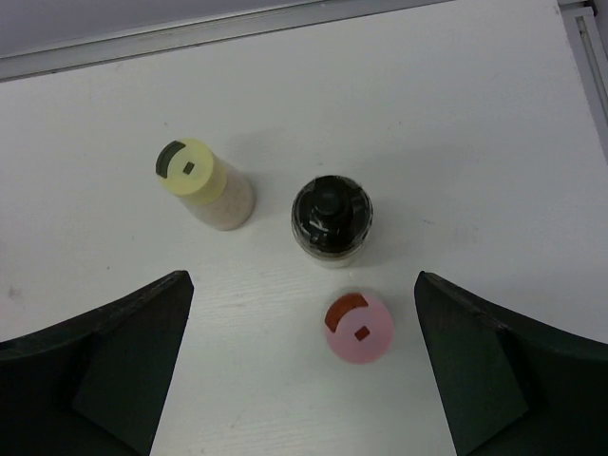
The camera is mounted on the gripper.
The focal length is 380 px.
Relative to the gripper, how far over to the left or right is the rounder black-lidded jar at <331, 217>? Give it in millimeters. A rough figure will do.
The arm's lateral step to align the jaws with the rounder black-lidded jar at <331, 217> is 19 millimeters right.
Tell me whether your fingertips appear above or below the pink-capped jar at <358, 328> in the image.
The fingertips appear above the pink-capped jar at <358, 328> in the image.
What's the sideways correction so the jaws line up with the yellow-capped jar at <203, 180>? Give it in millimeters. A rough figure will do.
The horizontal offset in the image from the tool tip to the yellow-capped jar at <203, 180> is 73 millimeters left.
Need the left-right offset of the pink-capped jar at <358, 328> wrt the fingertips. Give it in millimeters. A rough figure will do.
Measured sideways from the fingers, the position of the pink-capped jar at <358, 328> is 38 millimeters right.
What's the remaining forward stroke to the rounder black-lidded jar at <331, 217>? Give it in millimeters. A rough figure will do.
In the pointing direction, the distance still to close between the jaws and the rounder black-lidded jar at <331, 217> is 79 millimeters.
